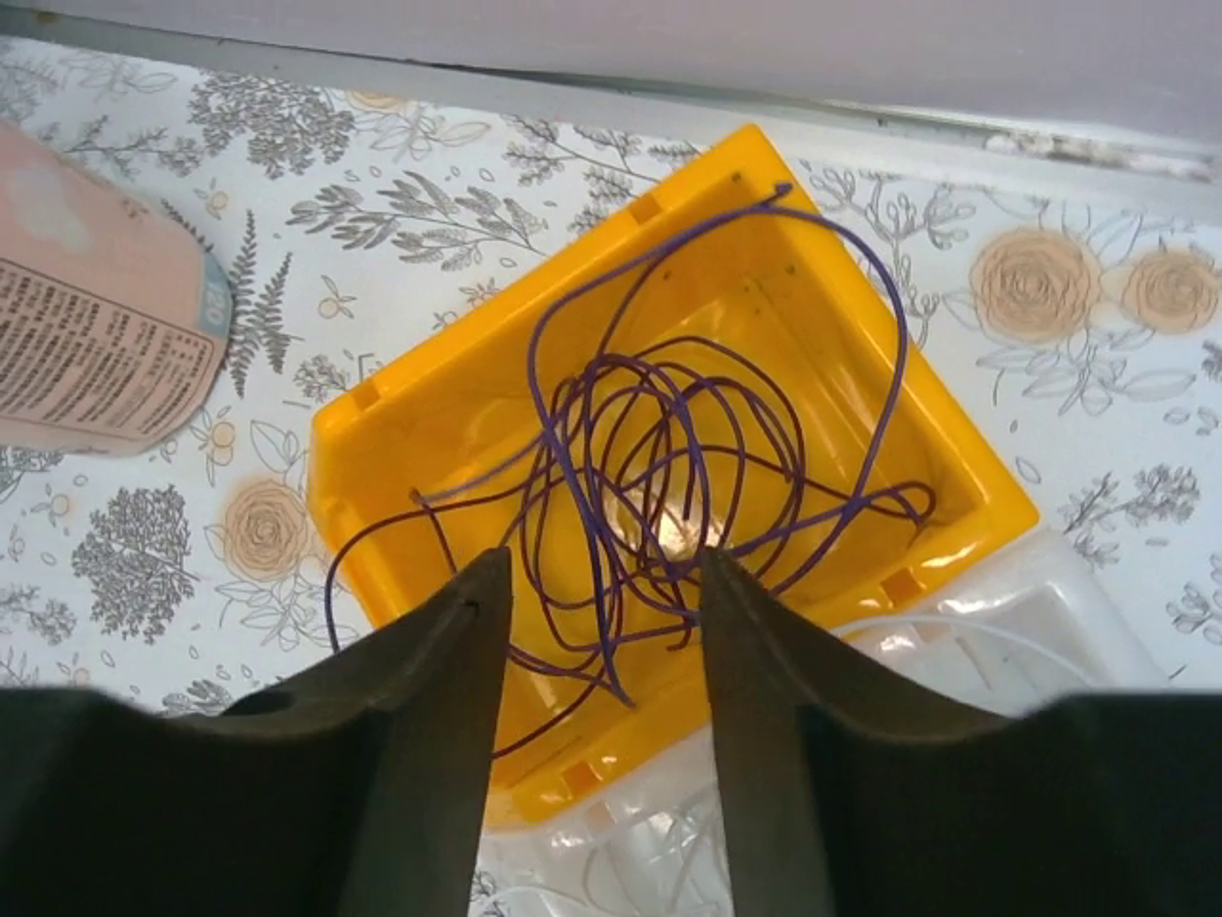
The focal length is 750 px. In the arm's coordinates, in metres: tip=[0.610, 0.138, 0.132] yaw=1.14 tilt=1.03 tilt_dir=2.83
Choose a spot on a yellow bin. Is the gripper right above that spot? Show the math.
Yellow bin: pixel (375, 434)
Spot straight below the gripper: (670, 569)
Error right in the picture ≈ -0.077 m
Error up in the picture ≈ 0.037 m
Picture right, in the arm's axes = (cos(yaw), sin(yaw)) = (cos(1.14), sin(1.14)) = (0.418, 0.909)
Picture up, in the arm's axes = (-sin(yaw), cos(yaw)) = (-0.909, 0.418)
Move = error right × picture right + error up × picture up = -0.077 × (0.418, 0.909) + 0.037 × (-0.909, 0.418) = (-0.066, -0.055) m
Goal = tip + move = (0.610, 0.138) + (-0.066, -0.055) = (0.544, 0.083) m
Distance to move = √((-0.066)² + (-0.055)²) = 0.086 m
Lined up (within 0.02 m)? 0.086 ≥ 0.02, so no
